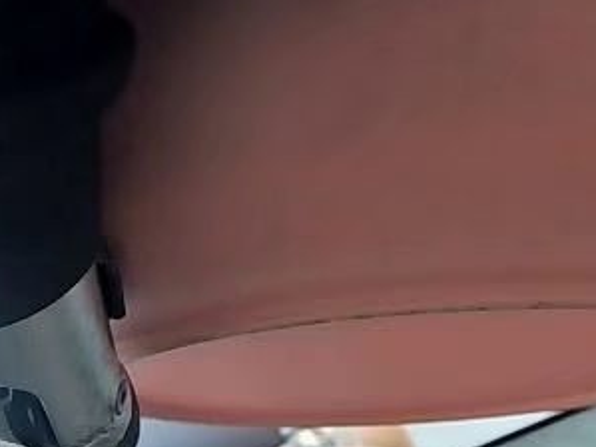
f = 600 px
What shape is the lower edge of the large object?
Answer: Its lower edge is curved.
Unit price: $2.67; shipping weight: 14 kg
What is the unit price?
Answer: The unit price is $2.67.
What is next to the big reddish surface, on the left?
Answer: A black and silver gripper part is next to it.
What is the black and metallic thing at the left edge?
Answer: Part of the gripper
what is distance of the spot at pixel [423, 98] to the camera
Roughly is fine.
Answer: 8 cm
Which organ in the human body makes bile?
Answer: The liver
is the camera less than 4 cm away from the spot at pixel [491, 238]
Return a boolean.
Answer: false
